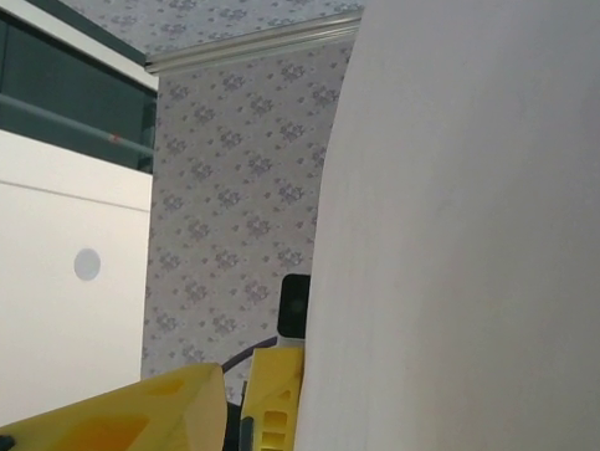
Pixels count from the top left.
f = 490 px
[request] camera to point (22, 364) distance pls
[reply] 1.942 m.
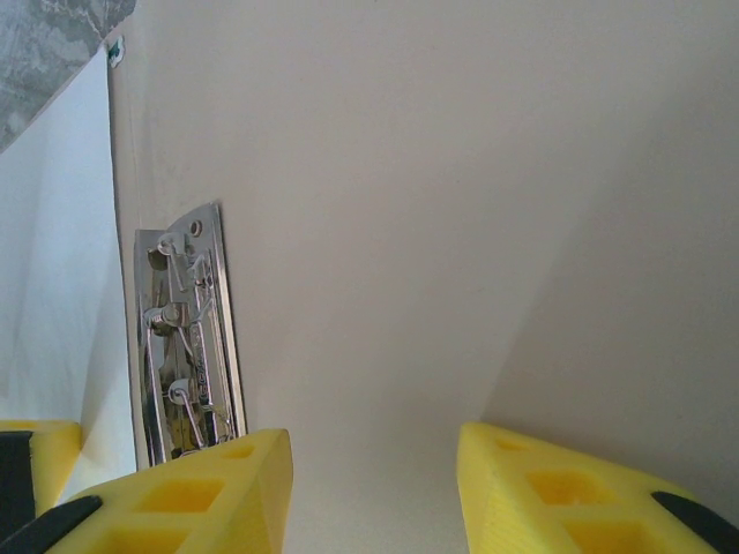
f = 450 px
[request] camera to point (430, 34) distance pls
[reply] 0.105 m.
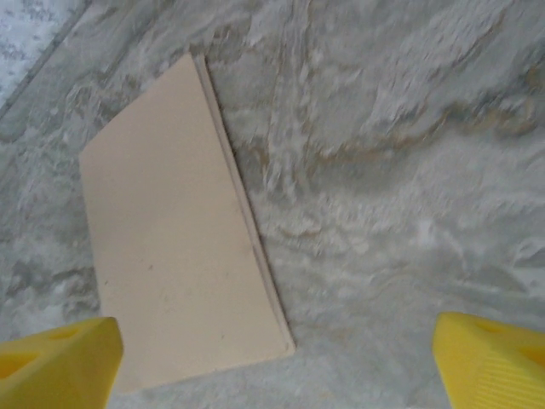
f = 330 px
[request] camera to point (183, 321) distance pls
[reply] 0.343 m.
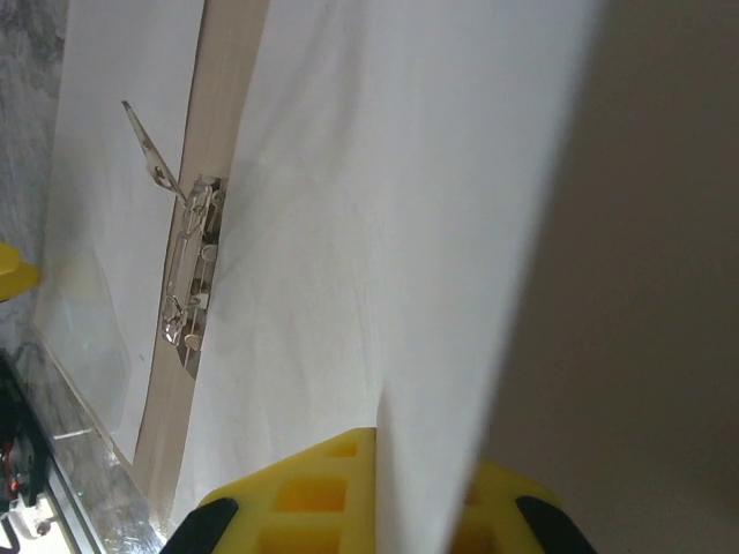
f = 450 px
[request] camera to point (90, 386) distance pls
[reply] 0.328 m.
